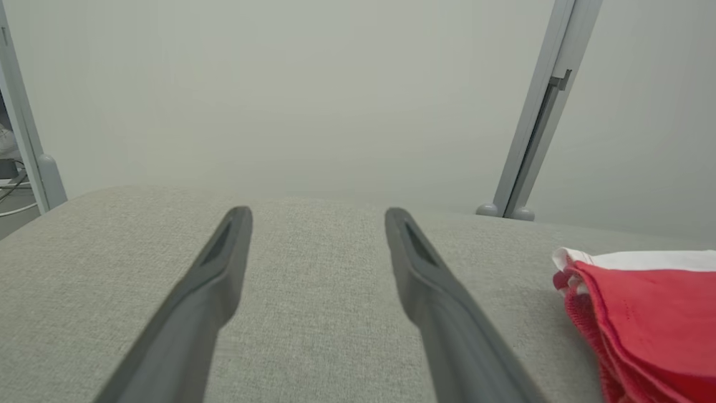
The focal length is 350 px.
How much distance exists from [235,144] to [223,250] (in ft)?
2.235

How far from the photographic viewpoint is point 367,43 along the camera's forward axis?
1.979ft

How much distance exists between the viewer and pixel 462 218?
0.420 meters

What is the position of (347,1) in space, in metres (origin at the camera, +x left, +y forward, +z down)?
(0.017, 0.573, -0.333)

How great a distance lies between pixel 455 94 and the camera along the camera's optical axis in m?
0.637

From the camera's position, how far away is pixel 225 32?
1.991ft

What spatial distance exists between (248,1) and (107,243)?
471 mm

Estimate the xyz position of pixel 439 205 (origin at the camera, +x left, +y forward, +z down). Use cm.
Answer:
(-16.7, 74.5, 0.9)

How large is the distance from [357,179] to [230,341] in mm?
527

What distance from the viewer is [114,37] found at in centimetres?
62.0

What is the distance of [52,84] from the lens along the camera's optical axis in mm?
674

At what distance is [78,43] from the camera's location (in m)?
0.630

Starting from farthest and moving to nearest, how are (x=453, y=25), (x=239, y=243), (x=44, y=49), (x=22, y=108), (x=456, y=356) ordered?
(x=22, y=108) > (x=44, y=49) > (x=453, y=25) > (x=239, y=243) > (x=456, y=356)

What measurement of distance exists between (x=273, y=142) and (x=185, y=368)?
0.678 metres

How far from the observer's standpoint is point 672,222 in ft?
2.390

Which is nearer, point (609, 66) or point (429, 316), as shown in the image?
point (429, 316)

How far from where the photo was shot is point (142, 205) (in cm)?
38.8

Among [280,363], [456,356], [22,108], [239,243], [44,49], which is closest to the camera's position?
[456,356]

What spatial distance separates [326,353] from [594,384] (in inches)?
6.63

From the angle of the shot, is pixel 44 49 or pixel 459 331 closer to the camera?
pixel 459 331

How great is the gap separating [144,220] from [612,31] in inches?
28.78

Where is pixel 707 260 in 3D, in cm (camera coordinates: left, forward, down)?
(-25.3, 26.4, 4.2)

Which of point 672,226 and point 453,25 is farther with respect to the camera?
point 672,226
